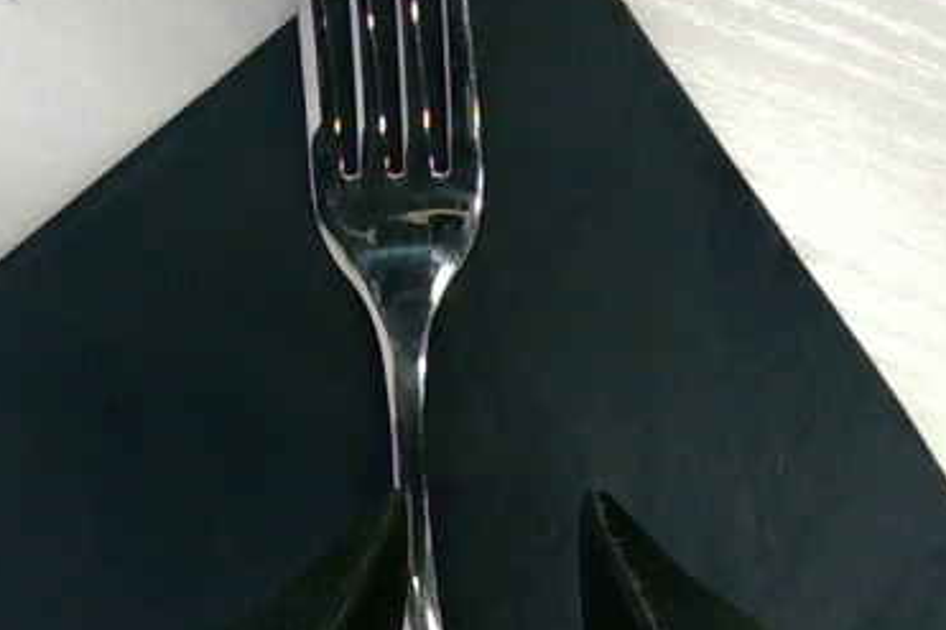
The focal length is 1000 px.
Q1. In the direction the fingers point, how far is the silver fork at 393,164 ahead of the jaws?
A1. 2 in

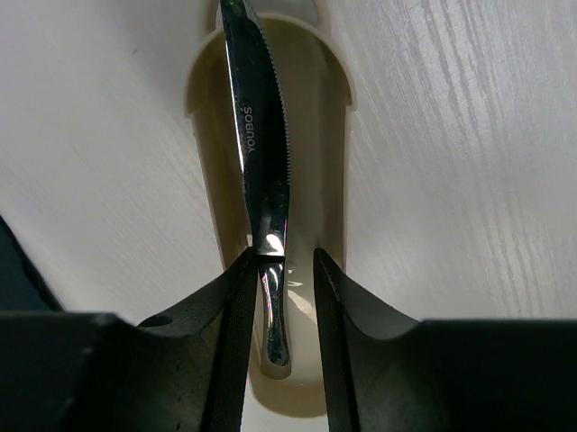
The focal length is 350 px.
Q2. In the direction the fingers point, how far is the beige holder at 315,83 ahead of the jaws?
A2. 1 in

